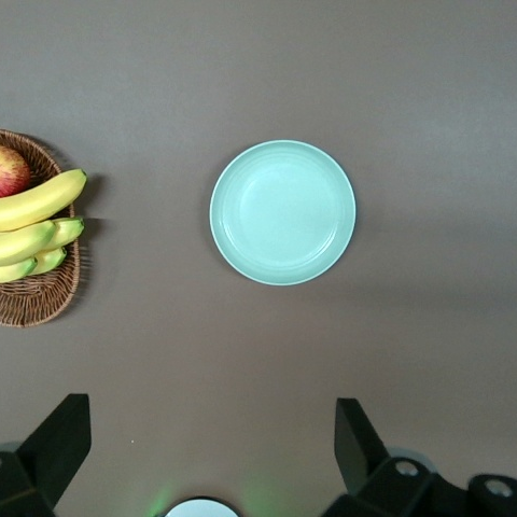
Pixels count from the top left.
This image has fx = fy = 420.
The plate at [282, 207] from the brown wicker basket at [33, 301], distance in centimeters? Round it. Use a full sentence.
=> The distance from the plate at [282, 207] to the brown wicker basket at [33, 301] is 39 cm.
